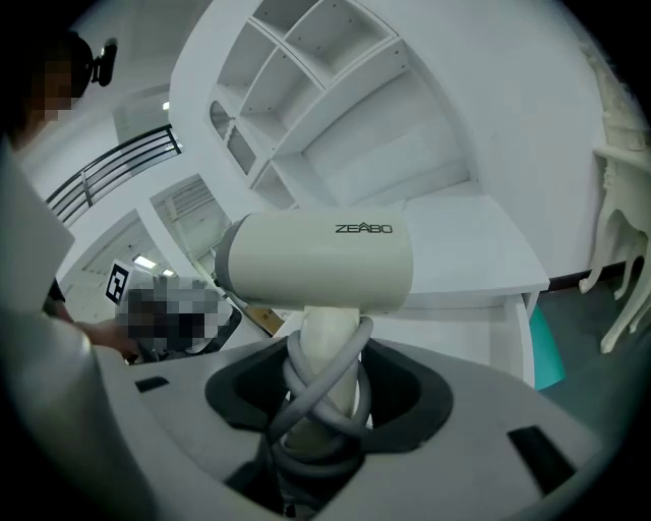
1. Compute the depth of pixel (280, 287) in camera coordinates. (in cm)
9.1 cm.
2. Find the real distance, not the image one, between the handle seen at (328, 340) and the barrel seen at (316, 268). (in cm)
4.4 cm.
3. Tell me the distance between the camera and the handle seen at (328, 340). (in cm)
8.5 cm.
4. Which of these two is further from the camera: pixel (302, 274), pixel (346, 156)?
Pixel (346, 156).
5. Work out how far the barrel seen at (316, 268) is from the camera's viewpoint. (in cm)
8.7 cm.
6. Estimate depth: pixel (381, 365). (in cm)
7.6 cm.
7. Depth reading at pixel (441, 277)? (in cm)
22.2 cm.
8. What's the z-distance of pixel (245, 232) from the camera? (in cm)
9.8 cm.
